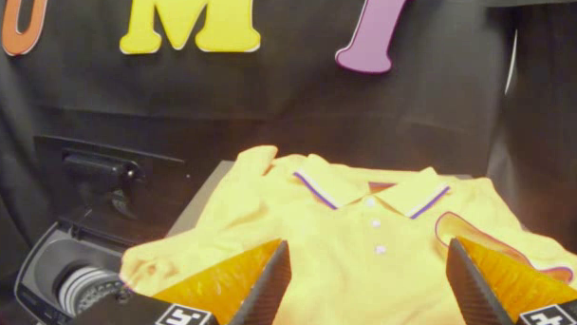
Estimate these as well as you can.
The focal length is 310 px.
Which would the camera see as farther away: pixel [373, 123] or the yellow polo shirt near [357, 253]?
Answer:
Pixel [373, 123] is the more distant one.
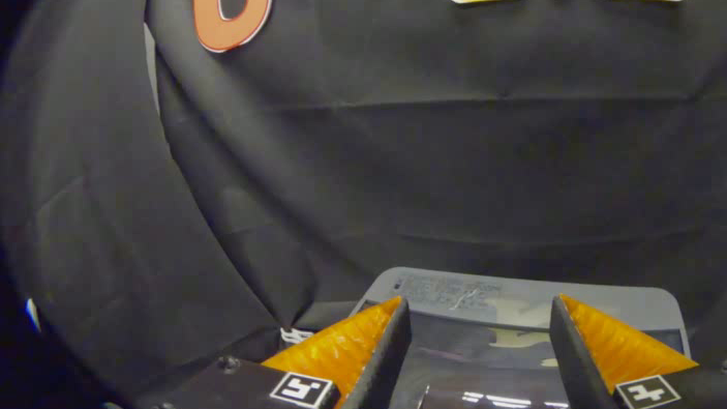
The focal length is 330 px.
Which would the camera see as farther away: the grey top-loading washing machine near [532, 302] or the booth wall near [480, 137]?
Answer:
The booth wall is the more distant one.
